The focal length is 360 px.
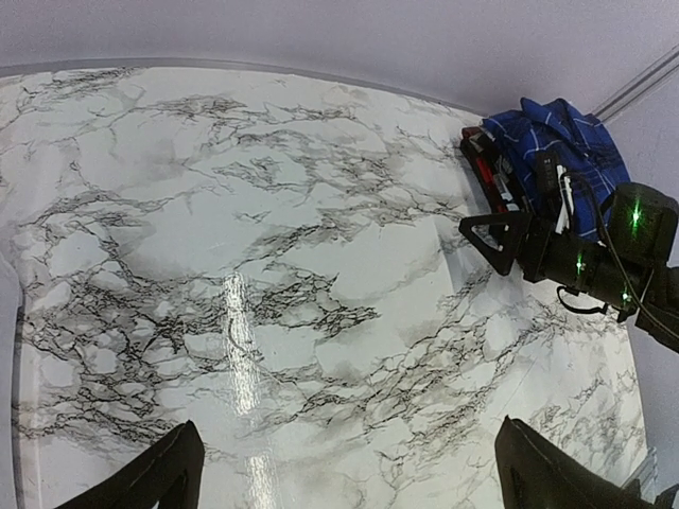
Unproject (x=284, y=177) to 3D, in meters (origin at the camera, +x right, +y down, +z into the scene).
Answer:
(-0.064, -0.088, 0.364)

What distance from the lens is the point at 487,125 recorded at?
0.456 metres

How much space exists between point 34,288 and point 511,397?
511mm

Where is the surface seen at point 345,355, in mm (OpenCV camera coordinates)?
(-1, 86, 321)

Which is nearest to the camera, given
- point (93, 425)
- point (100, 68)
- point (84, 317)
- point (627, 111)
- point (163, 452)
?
point (163, 452)

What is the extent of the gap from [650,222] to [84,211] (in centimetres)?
51.0

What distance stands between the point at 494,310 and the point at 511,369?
0.255ft

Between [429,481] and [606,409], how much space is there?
1.230 feet

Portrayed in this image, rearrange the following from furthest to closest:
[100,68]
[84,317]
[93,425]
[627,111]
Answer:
[627,111]
[100,68]
[84,317]
[93,425]

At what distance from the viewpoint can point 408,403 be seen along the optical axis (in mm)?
327

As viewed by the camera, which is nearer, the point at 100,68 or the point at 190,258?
the point at 190,258

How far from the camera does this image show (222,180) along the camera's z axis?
0.335 metres

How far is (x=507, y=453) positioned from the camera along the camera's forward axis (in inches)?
3.31

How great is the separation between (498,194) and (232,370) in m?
0.402

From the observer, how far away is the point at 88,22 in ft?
0.919

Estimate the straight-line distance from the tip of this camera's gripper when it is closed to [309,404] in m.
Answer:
0.214

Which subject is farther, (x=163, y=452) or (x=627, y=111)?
(x=627, y=111)

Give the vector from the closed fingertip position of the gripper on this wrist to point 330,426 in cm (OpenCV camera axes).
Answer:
(-1.5, 9.2, 19.8)

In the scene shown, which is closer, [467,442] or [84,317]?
[84,317]

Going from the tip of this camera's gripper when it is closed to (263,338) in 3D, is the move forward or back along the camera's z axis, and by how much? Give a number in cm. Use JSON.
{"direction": "forward", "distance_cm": 20.5}

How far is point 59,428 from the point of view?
0.658ft

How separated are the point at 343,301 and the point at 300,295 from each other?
4.2cm

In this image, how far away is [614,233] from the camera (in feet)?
0.874

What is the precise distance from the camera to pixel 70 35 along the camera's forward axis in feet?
0.932

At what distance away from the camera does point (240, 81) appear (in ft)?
1.276

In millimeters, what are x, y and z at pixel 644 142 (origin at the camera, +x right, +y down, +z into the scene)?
(623, -249, 539)

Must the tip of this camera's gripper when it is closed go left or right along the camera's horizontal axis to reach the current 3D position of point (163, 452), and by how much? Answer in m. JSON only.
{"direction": "left", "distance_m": 0.047}
